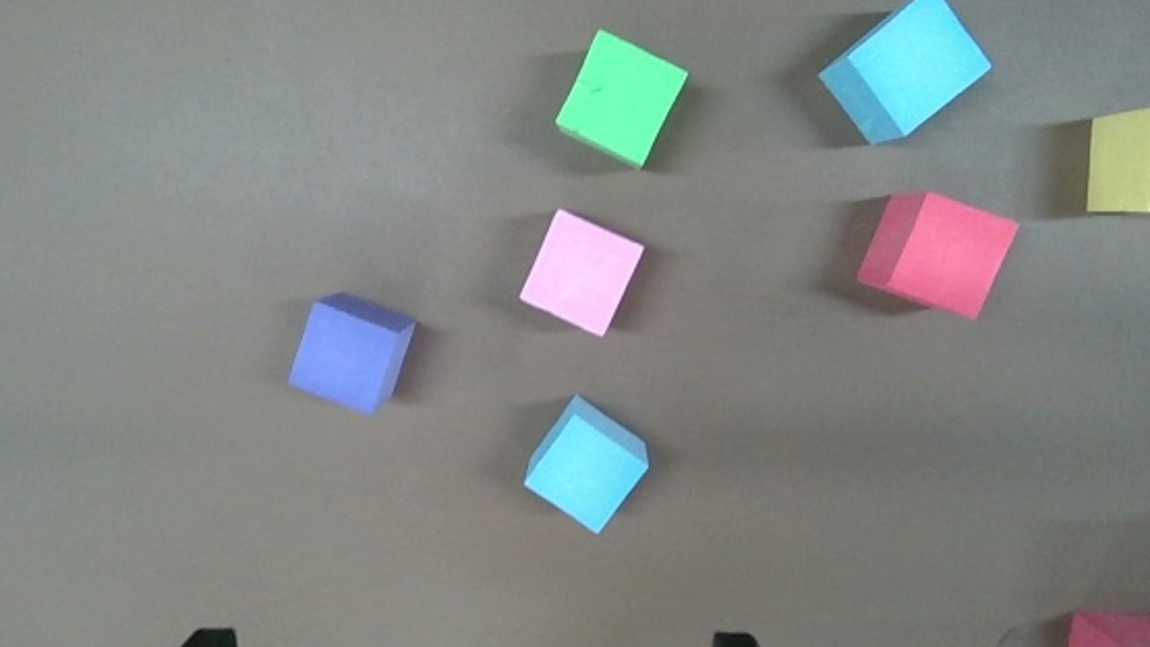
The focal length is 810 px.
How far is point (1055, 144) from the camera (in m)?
0.527
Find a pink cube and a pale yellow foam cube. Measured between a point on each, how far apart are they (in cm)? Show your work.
Pink cube: at (939, 247), depth ≈ 48.8 cm
Pale yellow foam cube: at (1132, 144), depth ≈ 48.6 cm
Gap in the image plane ≈ 13.3 cm
Depth gap = 48.8 - 48.6 = 0.2 cm
Straight-line distance = √(gap in the image plane² + depth gap²) = √(13.3² + 0.2²) = 13.3 cm
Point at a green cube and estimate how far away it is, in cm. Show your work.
Pixel: (626, 88)
Edges: (596, 146), (644, 49)
Size in pixels = √((644 - 596)² + (146 - 49)²) = 108 px
Physical size ≈ 6.3 cm
Depth = focal length × physical size / size in pixels = 810 × 6.3 / 108 = 47.2 cm
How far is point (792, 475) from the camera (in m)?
0.584
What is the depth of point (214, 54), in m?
0.555
